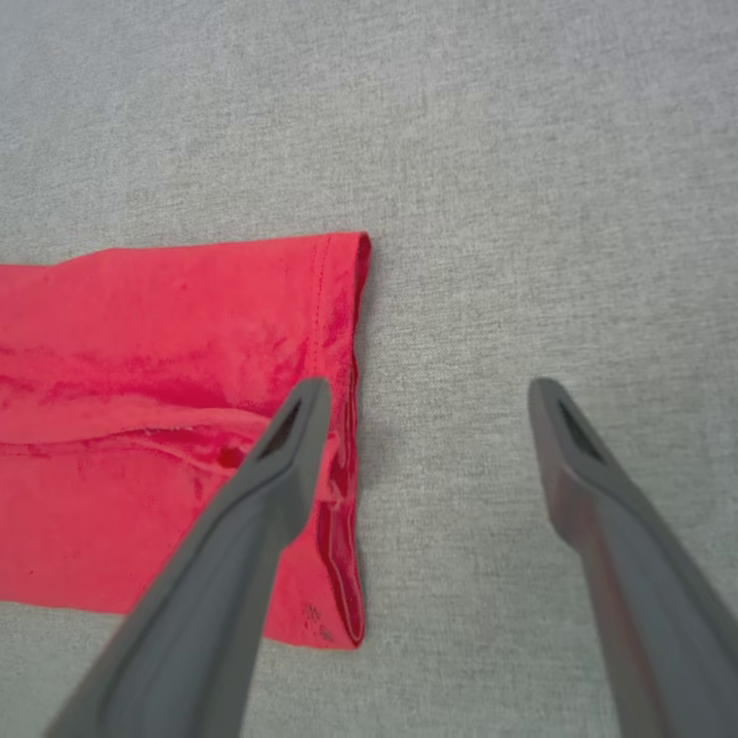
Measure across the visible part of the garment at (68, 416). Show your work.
True span ~ 14.3 cm
Edge pixels: (68, 261), (68, 607)
Span in the image = 607 - 261 = 346 px
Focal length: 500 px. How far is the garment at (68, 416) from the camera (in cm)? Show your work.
Distance = focal length * true span / span in the image = 500 * 14.3 / 346 = 20.7 cm
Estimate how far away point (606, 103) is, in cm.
17.6
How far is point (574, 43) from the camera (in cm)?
18.5
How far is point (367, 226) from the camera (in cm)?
18.8
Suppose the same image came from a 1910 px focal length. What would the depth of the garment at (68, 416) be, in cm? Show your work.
Distance = focal length * true span / span in the image = 1910 * 14.3 / 346 = 78.9 cm
